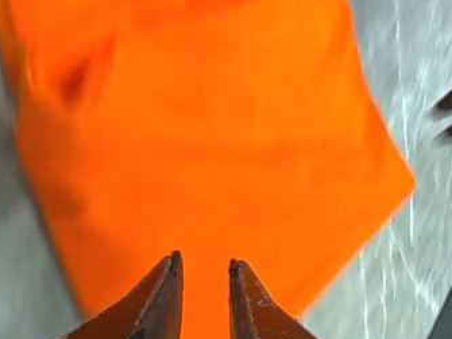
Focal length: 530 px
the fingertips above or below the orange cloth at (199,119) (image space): below
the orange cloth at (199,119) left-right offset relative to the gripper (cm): left 0.7
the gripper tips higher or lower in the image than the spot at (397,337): higher
